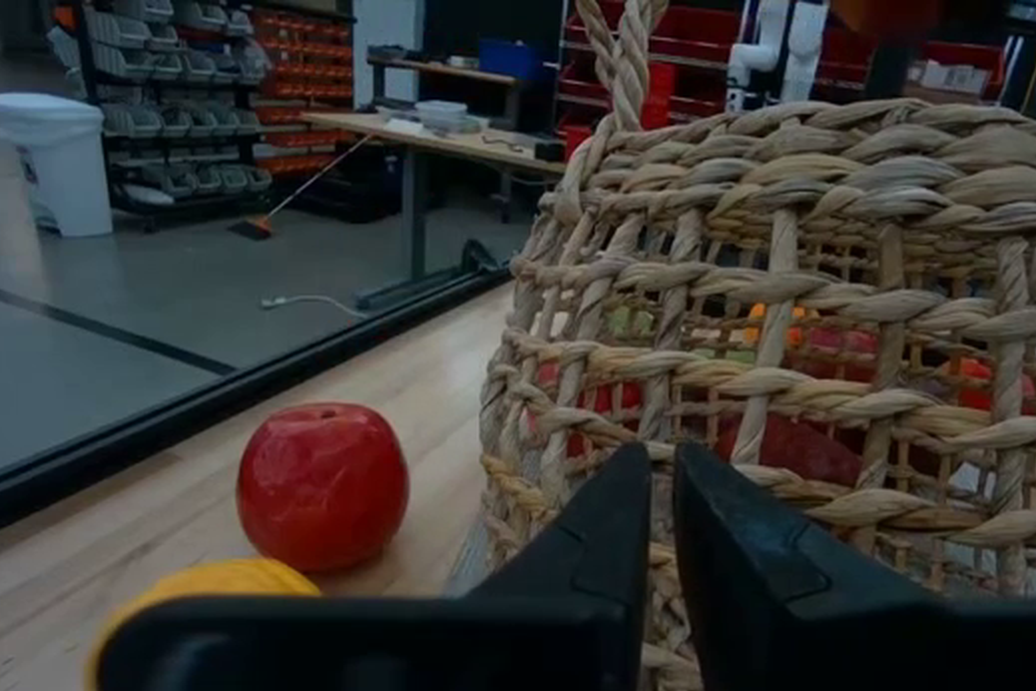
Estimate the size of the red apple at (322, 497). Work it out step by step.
Real span ≈ 7.9 cm
Edges: (322, 402), (322, 574)
Apparent span = 574 - 402 = 172 px
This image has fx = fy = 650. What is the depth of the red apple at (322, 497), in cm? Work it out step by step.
Depth = focal length × real span / apparent span = 650 × 7.9 / 172 = 29.9 cm
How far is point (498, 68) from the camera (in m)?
3.894
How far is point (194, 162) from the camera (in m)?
3.174
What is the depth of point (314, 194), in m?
3.727
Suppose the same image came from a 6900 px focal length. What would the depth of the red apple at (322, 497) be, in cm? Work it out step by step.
Depth = focal length × real span / apparent span = 6900 × 7.9 / 172 = 316.9 cm
